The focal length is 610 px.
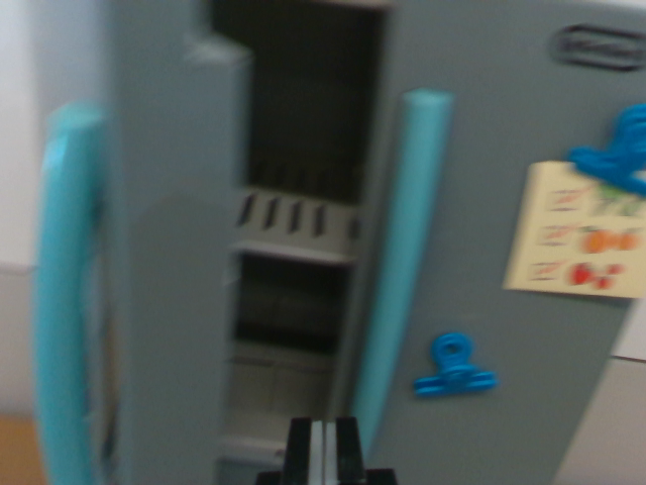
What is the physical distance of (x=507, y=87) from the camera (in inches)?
12.18

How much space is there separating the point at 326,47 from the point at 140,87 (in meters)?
0.32

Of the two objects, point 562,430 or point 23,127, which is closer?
point 562,430

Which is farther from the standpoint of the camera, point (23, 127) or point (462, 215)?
point (23, 127)

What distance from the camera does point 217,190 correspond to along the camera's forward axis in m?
0.23

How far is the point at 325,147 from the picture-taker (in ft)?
1.77

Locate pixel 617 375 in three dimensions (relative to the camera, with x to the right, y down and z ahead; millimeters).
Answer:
(296, 129, 636)

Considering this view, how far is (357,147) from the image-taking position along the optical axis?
54.0 cm

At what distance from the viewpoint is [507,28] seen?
0.30 meters

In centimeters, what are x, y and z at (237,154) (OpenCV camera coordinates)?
(-3.4, -3.6, 23.1)

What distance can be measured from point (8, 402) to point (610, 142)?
663 mm

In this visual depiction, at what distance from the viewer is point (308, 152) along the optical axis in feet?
1.77

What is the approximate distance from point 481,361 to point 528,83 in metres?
0.18

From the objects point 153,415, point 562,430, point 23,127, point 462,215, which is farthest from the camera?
point 23,127

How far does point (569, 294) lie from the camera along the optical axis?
1.219 feet

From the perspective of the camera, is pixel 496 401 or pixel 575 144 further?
pixel 496 401

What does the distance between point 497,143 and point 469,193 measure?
3.0cm

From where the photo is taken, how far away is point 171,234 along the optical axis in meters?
0.23

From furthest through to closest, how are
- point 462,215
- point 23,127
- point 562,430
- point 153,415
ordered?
point 23,127, point 562,430, point 462,215, point 153,415

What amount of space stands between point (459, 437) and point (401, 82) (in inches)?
9.89

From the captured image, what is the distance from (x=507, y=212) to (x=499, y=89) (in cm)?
7.0

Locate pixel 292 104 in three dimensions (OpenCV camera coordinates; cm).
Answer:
(-3.0, -12.1, 51.8)

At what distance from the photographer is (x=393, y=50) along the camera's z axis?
300 mm
